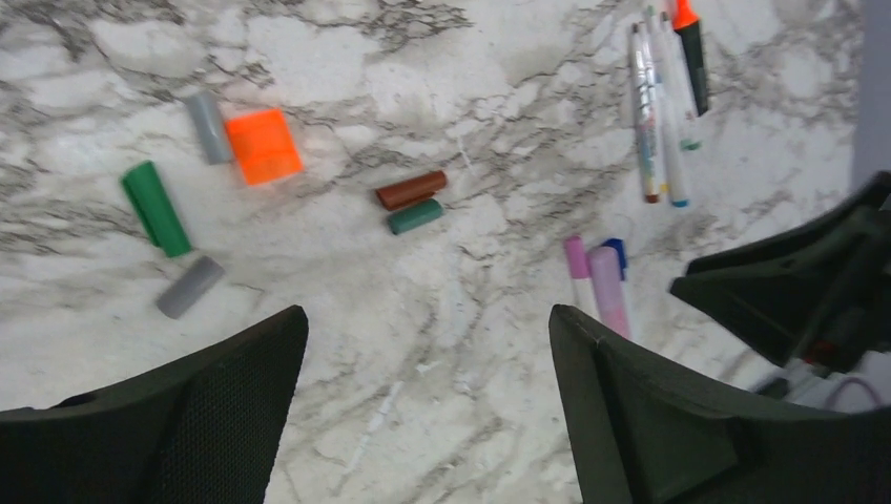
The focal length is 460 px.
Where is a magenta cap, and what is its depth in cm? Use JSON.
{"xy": [574, 246], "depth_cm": 32.7}
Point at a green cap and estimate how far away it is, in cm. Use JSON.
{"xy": [143, 188], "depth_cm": 18.9}
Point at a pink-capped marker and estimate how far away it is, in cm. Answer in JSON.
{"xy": [604, 256], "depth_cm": 33.0}
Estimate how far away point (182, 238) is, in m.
0.20
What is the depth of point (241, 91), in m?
0.21
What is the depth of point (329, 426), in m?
0.26
